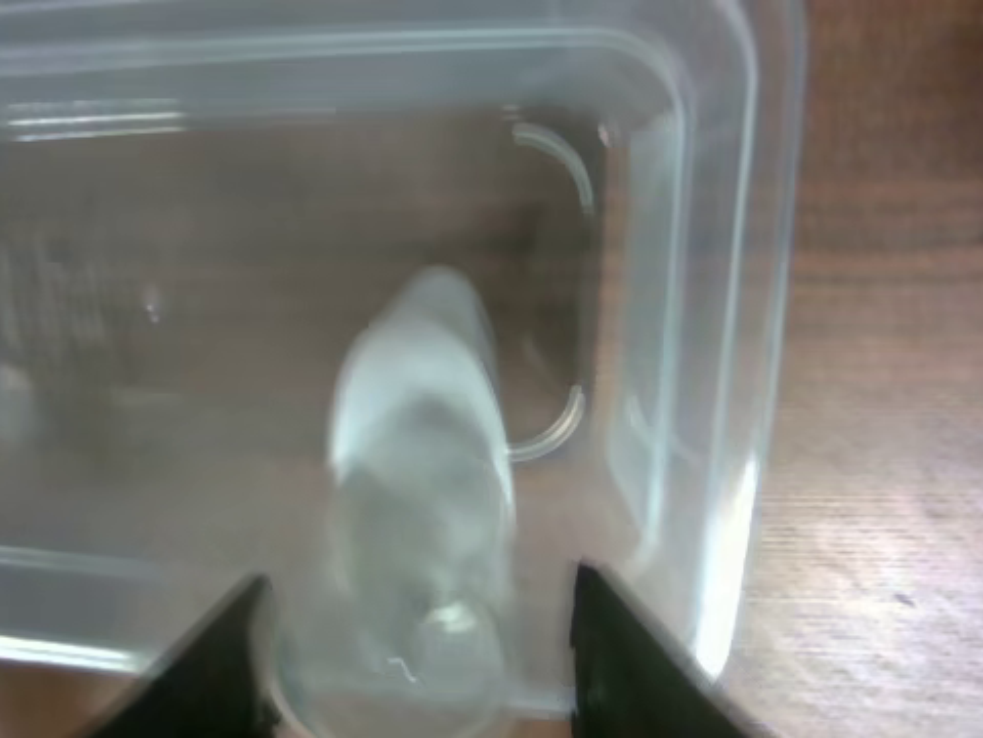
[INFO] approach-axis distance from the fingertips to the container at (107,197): 153 mm
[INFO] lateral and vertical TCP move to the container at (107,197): 98 mm left; 30 mm up
